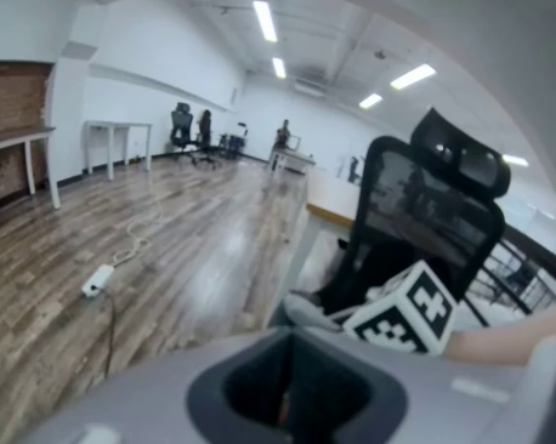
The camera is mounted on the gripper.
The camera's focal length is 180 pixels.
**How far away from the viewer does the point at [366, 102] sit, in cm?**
About 416.8 cm.

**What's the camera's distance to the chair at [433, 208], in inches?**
About 15.8 in.

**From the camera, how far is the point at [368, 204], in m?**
About 0.437 m.

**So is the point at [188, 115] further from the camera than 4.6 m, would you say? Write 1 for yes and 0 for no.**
0

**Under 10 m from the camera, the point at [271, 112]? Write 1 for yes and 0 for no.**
1

